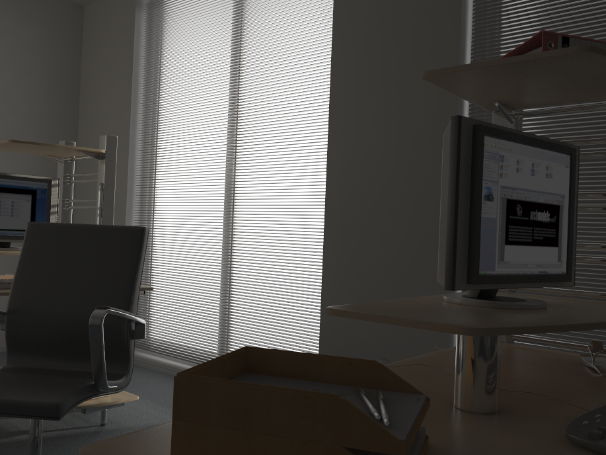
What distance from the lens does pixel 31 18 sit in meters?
4.85

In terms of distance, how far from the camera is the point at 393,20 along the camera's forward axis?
124 inches

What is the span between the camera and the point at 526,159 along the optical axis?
1.39 metres

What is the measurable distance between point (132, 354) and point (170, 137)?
261 centimetres

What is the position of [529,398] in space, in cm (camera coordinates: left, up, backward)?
(-45, -34, -117)

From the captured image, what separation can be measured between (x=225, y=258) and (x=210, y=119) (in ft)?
3.44

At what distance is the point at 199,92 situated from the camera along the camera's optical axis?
4.27 meters

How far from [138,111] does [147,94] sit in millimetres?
176

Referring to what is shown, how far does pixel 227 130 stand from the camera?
4079mm

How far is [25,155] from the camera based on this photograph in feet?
15.9

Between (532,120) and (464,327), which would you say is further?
(532,120)

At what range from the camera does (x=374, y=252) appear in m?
3.16

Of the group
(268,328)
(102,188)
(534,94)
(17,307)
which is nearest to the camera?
(534,94)

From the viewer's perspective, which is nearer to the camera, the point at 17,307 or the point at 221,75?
the point at 17,307

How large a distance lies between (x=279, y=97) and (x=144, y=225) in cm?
156

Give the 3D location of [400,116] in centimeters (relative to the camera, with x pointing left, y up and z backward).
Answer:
(-51, 58, -309)

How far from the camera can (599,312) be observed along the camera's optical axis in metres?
1.35

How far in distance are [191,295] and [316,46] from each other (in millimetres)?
1936

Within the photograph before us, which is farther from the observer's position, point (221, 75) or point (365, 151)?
point (221, 75)

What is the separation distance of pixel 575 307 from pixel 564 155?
385 millimetres

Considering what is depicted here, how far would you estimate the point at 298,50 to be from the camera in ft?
12.5

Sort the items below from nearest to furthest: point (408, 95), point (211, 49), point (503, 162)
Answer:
point (503, 162) < point (408, 95) < point (211, 49)

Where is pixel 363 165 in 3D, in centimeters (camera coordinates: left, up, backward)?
(-33, 34, -323)
